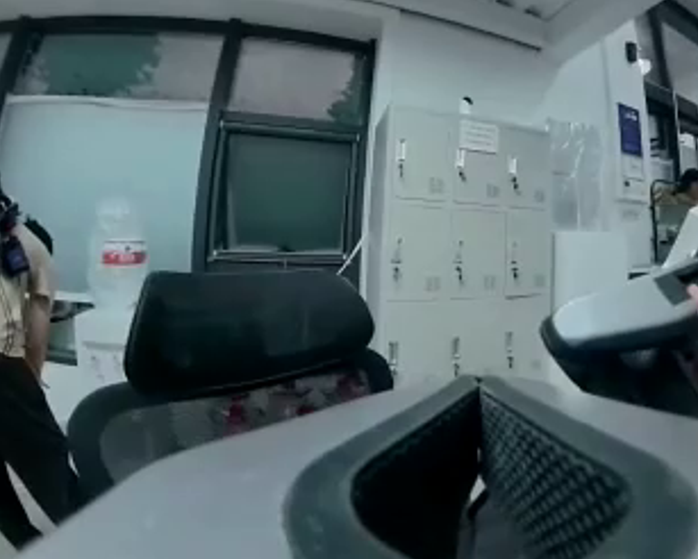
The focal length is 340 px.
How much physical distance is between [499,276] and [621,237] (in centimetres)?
84.6

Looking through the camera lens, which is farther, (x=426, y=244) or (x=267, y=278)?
(x=426, y=244)

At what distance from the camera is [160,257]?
2.107 metres

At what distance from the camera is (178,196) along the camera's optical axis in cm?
207.8

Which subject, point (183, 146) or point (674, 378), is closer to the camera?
point (674, 378)

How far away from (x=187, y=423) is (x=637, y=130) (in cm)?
331.1

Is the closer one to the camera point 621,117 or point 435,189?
point 435,189

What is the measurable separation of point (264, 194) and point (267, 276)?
1739 millimetres

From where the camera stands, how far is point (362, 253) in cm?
204.3

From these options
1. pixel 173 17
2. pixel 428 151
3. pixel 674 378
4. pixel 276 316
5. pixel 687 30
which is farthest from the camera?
pixel 687 30

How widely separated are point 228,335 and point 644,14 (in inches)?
197.88

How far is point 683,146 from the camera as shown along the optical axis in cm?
243.6

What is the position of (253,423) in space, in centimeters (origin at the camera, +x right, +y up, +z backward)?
(-15.2, -22.1, -54.7)

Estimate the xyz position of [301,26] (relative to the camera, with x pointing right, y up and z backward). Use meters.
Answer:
(-0.416, 1.623, -1.959)

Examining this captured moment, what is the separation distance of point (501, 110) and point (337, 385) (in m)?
2.059

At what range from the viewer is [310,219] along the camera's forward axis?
7.383ft

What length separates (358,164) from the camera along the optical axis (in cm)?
216.4

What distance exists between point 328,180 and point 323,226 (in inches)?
11.58

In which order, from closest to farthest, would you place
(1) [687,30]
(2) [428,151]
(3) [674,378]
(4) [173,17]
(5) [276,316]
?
(3) [674,378], (5) [276,316], (2) [428,151], (4) [173,17], (1) [687,30]

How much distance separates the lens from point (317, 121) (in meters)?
2.084

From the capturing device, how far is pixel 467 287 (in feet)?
5.030

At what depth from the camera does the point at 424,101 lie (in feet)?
6.119

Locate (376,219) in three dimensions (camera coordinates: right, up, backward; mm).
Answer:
(122, 282, -1623)
